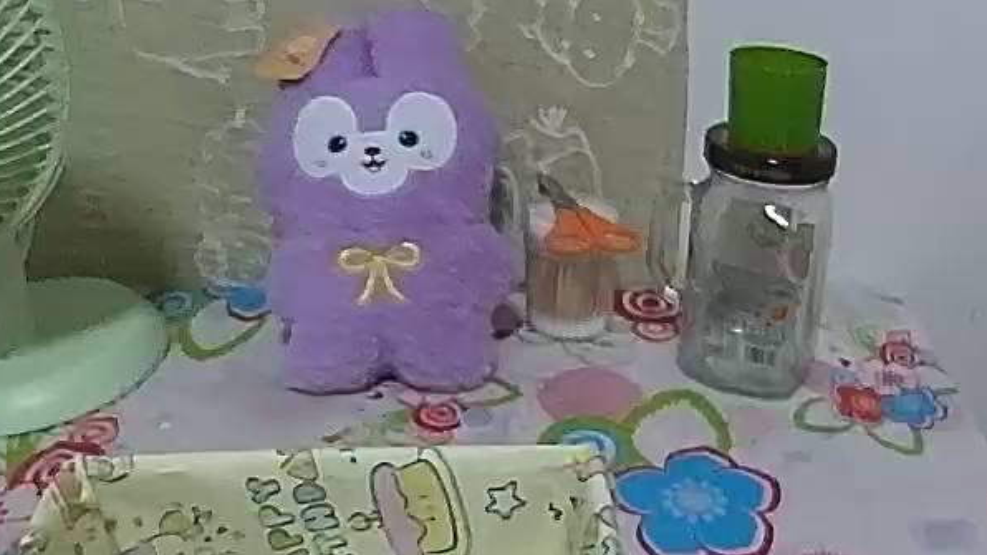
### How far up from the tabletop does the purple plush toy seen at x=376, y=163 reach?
Approximately 0.171 meters.

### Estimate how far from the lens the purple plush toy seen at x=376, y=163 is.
Approximately 0.543 meters.

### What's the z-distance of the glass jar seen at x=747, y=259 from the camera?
Approximately 0.509 meters.

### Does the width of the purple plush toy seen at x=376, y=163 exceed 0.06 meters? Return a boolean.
True

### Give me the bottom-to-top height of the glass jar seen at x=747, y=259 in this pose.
Approximately 0.129 meters.

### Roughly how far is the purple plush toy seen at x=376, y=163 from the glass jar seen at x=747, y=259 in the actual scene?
Approximately 0.206 meters.

